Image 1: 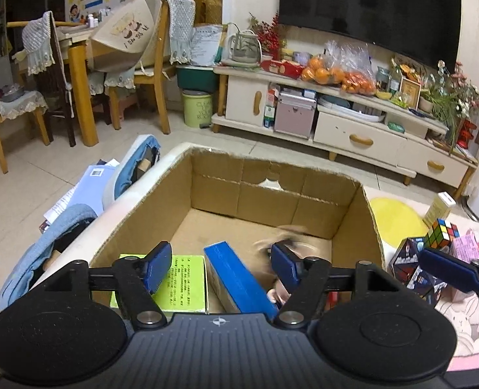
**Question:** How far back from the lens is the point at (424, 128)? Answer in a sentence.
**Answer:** The distance between the lens and the point at (424, 128) is 1.01m.

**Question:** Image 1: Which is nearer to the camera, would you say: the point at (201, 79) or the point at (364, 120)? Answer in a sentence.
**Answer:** The nearer to the camera, of the point at (201, 79) and the point at (364, 120), is the point at (364, 120).

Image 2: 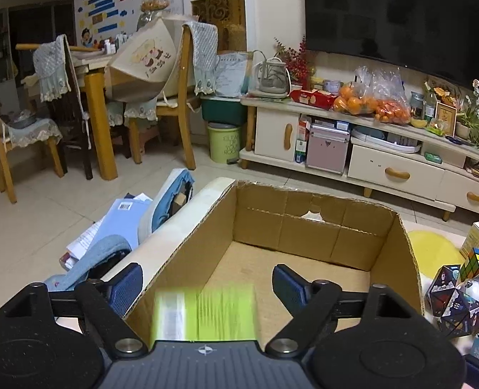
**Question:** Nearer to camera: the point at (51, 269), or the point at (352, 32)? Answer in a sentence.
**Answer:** Measured from the camera, the closer of the point at (51, 269) and the point at (352, 32) is the point at (51, 269).

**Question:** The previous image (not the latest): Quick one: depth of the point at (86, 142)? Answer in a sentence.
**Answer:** The distance from the camera to the point at (86, 142) is 1.36m.

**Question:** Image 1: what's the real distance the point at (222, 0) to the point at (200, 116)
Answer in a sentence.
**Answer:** The 3D distance between the point at (222, 0) and the point at (200, 116) comes to 0.85m.

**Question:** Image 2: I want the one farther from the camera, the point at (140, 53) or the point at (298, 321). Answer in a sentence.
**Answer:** Of the point at (140, 53) and the point at (298, 321), the one farther from the camera is the point at (140, 53).

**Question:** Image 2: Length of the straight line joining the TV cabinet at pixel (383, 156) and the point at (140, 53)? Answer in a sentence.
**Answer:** The actual distance between the TV cabinet at pixel (383, 156) and the point at (140, 53) is close to 1.33m.

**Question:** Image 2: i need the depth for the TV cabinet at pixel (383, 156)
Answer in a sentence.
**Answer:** The camera sees the TV cabinet at pixel (383, 156) at a depth of 1.11m.

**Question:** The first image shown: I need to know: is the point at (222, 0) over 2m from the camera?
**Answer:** No

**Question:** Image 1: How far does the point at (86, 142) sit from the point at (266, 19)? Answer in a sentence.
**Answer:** Going straight from the point at (266, 19) to the point at (86, 142) covers 1.40m.

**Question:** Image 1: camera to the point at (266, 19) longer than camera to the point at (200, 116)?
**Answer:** No

